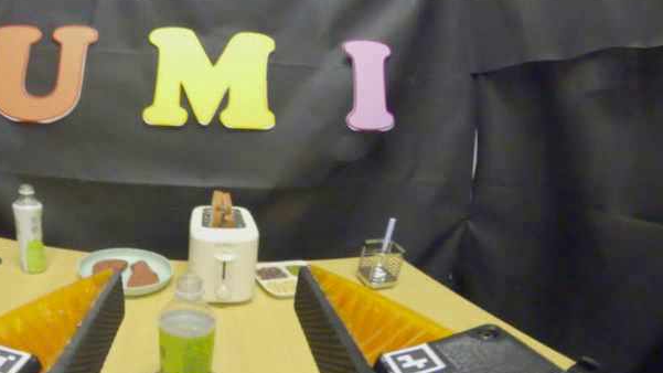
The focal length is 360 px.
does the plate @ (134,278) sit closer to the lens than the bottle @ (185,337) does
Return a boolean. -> false
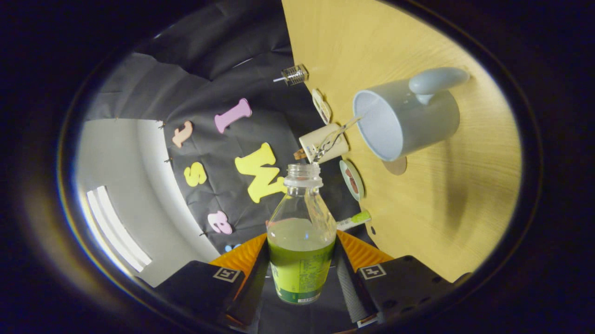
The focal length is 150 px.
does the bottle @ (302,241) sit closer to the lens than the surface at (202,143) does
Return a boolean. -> true
